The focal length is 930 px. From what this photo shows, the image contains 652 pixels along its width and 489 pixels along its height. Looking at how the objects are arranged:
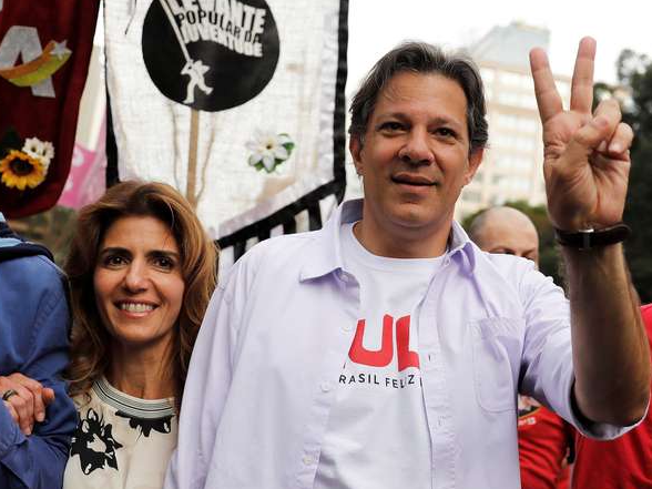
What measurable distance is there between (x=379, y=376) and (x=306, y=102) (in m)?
1.93

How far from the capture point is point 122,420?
2.65 m

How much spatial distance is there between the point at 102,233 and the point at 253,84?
3.82 feet

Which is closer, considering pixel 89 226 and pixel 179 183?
pixel 89 226

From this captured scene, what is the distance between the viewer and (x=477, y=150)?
2.47 metres

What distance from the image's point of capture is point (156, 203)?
289 centimetres

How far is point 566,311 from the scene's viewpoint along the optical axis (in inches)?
86.3

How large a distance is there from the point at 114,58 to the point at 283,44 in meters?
0.67

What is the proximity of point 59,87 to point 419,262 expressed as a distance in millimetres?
2049

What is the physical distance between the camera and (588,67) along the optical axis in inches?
71.1

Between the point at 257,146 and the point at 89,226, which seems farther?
the point at 257,146

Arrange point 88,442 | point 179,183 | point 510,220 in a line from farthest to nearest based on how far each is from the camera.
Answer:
point 510,220, point 179,183, point 88,442

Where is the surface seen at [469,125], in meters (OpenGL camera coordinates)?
(0.37, 0.30, -2.39)

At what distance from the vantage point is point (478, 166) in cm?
255

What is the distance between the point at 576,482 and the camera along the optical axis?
2583 millimetres

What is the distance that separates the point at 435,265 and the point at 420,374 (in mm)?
304

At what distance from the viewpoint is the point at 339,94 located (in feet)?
12.7

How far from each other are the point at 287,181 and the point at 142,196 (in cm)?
102

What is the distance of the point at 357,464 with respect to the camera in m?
2.06

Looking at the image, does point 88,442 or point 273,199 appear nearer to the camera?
point 88,442

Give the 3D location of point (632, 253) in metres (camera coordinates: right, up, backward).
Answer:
(8.39, -0.24, -25.29)

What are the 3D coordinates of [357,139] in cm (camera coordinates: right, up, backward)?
(9, 28, -251)

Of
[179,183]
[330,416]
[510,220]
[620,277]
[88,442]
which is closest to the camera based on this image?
[620,277]
